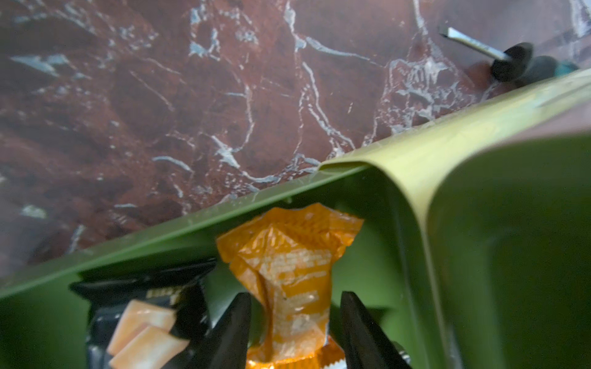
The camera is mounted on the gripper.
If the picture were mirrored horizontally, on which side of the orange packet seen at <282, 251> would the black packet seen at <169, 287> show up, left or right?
Right
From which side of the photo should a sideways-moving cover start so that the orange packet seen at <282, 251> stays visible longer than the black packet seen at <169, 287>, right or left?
Left
